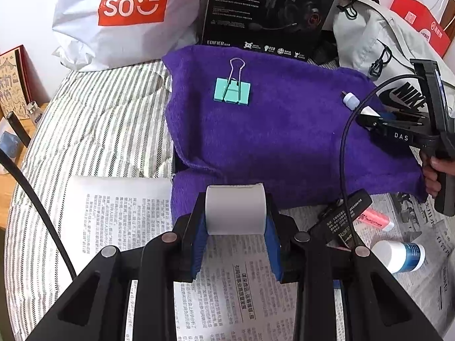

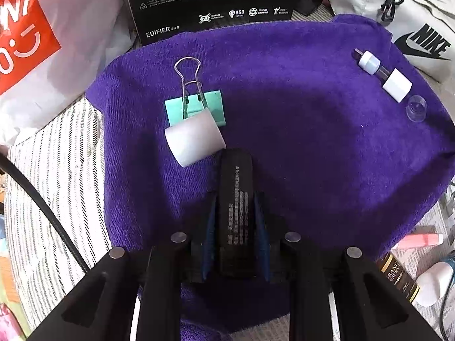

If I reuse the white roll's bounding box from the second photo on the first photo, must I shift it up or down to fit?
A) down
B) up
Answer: A
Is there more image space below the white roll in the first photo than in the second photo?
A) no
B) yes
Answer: A
